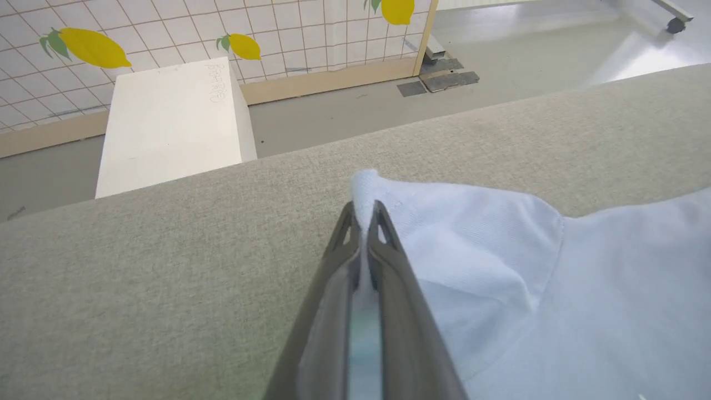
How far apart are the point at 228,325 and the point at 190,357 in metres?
0.020

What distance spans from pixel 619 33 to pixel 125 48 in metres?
1.542

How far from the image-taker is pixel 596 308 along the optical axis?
5.38 inches

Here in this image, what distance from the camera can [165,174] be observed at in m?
0.422

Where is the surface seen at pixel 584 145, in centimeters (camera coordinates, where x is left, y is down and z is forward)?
(-17.6, -3.3, 20.1)

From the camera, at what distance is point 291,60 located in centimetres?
61.7

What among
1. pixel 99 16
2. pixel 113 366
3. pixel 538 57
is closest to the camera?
pixel 113 366

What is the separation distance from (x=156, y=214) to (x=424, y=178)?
173 millimetres

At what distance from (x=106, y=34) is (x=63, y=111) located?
0.749ft

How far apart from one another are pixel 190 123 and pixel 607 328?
572mm

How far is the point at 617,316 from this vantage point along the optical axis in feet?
0.441

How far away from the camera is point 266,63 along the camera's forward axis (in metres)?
0.605

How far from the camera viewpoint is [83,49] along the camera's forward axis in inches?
18.19

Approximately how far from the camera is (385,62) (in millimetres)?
702

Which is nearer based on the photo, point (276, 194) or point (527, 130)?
point (276, 194)

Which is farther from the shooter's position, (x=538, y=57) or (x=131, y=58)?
(x=538, y=57)

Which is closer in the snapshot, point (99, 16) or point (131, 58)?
point (99, 16)

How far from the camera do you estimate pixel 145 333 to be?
12.5 centimetres

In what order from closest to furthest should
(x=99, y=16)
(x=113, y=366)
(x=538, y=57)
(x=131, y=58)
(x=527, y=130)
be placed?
(x=113, y=366)
(x=527, y=130)
(x=99, y=16)
(x=131, y=58)
(x=538, y=57)

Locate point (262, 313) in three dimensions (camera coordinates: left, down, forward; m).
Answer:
(0.045, 0.061, 0.131)

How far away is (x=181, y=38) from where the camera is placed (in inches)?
19.93

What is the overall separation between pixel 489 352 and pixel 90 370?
0.185 m

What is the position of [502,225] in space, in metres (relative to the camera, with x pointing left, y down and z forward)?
(-0.085, 0.021, 0.154)
